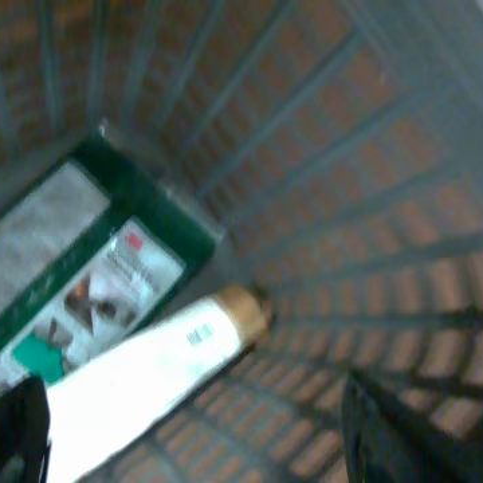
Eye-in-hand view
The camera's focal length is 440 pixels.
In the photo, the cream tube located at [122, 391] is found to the left of the gripper.
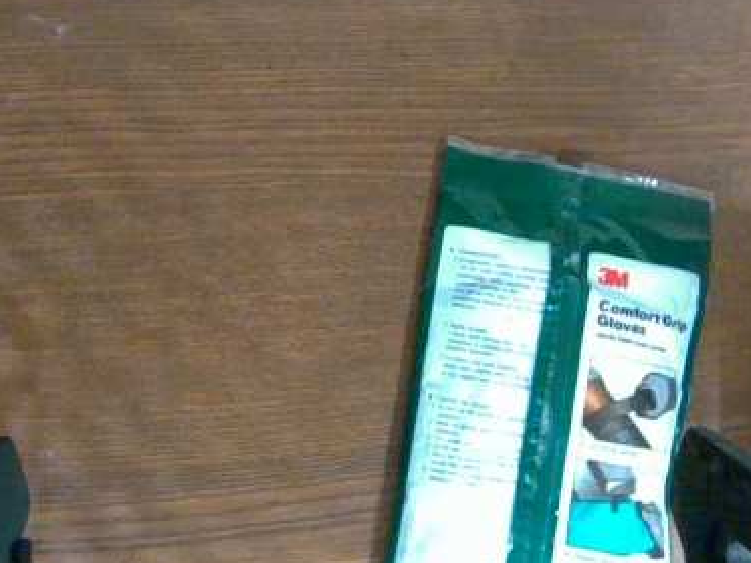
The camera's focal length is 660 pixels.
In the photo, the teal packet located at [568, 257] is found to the right of the gripper.
